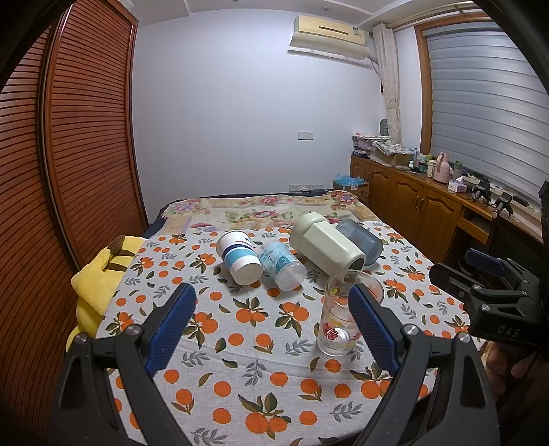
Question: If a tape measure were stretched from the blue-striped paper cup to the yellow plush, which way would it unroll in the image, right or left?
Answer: Left.

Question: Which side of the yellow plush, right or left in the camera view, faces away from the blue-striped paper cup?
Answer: Left.

